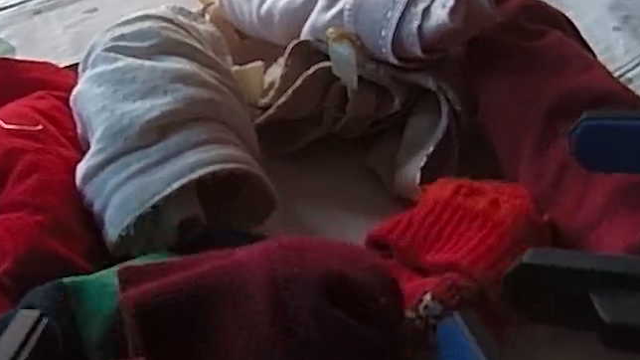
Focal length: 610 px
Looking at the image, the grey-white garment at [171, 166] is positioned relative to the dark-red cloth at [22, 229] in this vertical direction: up.
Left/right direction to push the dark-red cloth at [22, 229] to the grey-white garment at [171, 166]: right.
